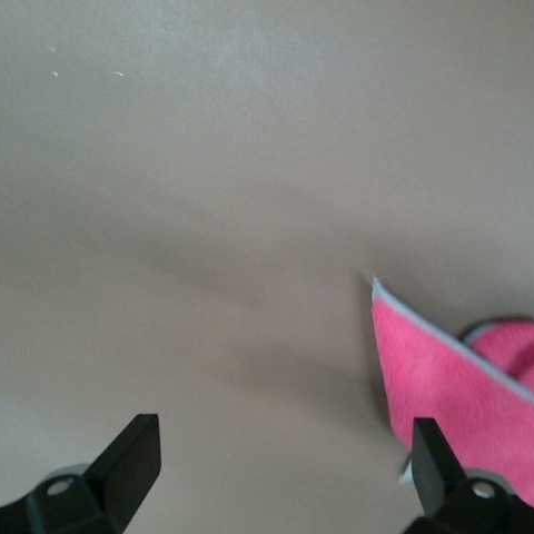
Would you need to slide right to line up with the bright pink fleece towel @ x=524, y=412? Yes or no? yes
Along the gripper's forward direction, how far do the fingertips have left to the bright pink fleece towel? No need to be exact. Tell me briefly. 84 mm or so.
